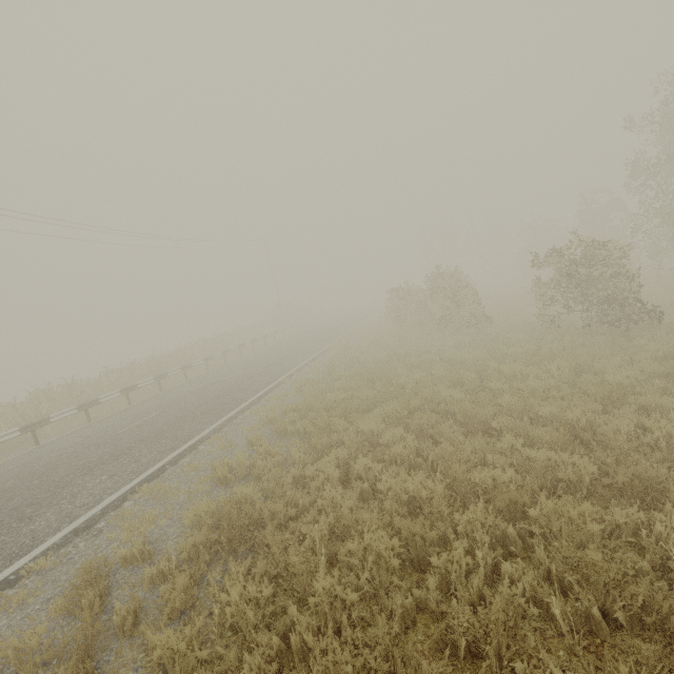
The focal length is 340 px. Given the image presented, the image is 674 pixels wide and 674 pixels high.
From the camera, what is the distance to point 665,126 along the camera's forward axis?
14.8 meters

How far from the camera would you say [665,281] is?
19062 millimetres

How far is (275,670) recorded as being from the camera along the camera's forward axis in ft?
10.1

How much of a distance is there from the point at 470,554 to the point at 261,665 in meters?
2.67

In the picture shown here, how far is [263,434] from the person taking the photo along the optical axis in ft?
30.3

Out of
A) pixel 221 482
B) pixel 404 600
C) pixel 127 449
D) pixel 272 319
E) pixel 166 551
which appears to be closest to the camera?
pixel 404 600

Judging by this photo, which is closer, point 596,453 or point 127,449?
point 596,453

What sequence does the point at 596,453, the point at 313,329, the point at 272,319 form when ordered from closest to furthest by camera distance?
the point at 596,453 → the point at 313,329 → the point at 272,319

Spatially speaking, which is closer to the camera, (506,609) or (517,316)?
(506,609)

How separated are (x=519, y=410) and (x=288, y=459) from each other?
5.04 m

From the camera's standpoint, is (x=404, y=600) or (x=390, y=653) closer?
(x=390, y=653)

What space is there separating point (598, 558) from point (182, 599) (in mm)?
4430

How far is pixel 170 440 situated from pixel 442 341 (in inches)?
467

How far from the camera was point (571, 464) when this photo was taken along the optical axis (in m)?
4.98

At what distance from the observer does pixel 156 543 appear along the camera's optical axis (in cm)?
548

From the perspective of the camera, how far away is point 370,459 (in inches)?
239

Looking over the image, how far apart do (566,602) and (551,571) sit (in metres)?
0.28

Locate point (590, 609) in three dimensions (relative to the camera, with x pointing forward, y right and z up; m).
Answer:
(3.14, 2.36, -2.54)

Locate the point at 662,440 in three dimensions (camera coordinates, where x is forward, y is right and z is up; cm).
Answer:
(523, 506, -161)

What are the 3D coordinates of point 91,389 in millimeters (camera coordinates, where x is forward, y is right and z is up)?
(18172, -13260, -2811)

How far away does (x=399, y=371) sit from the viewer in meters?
11.9

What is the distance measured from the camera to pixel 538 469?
4957mm
